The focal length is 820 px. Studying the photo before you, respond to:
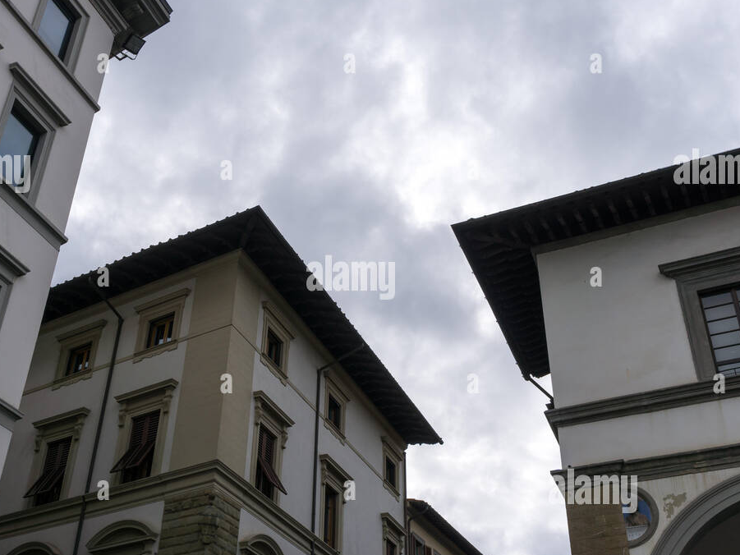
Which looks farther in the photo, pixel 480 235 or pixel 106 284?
pixel 106 284

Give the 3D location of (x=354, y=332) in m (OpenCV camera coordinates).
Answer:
(-0.45, 1.57, 23.23)

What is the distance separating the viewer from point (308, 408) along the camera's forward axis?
21.7m

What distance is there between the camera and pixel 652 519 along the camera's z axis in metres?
11.3

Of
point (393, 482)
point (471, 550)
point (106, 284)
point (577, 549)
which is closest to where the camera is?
point (577, 549)

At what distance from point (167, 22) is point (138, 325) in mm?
7319

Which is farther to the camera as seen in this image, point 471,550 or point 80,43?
point 471,550

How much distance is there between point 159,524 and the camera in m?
16.4

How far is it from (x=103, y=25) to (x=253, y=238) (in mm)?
5785

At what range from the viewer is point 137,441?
18260 millimetres

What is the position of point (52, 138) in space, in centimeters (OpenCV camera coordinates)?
(-586, -257, 1524)

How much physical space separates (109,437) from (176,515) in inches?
131

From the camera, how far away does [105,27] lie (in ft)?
59.4

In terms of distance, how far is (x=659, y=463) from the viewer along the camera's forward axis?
11.7 metres

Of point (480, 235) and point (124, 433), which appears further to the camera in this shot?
point (124, 433)

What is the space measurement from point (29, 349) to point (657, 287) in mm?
10317

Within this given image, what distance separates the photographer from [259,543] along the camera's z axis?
17.1 metres

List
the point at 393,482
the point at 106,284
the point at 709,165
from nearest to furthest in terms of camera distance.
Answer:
the point at 709,165 → the point at 106,284 → the point at 393,482

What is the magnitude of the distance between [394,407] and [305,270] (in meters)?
7.33

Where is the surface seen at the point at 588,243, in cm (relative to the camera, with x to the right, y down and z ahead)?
(378, -58, 1441)

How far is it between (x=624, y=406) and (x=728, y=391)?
4.75ft

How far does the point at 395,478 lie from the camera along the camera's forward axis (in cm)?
2667

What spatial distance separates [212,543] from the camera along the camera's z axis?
51.2 feet
